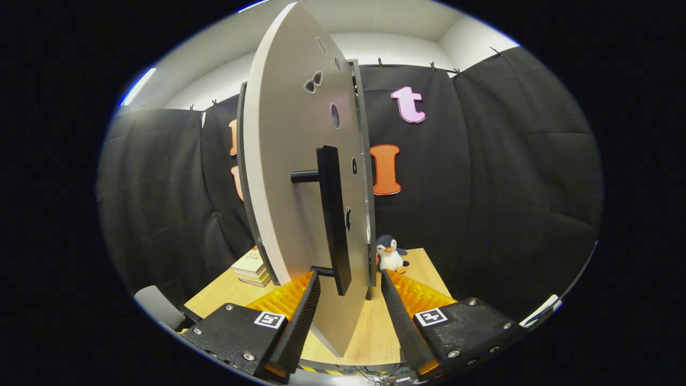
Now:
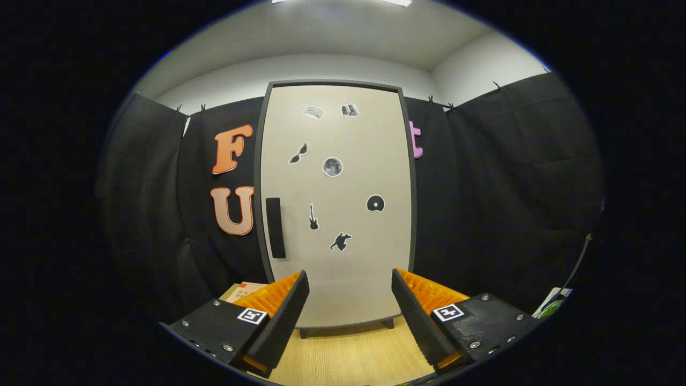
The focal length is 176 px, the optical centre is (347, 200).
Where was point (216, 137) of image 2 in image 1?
[230, 124]
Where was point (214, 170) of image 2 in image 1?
[231, 152]
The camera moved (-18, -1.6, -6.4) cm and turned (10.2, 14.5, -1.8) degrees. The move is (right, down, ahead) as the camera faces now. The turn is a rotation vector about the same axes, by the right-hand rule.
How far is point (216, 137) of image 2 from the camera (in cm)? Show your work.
Same point in image 1: (230, 124)
Lens distortion: too large to triangulate
Estimated depth ≈ 76.8 cm
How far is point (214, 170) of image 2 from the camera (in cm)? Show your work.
Same point in image 1: (231, 152)
Lens distortion: too large to triangulate
Estimated depth ≈ 77.5 cm
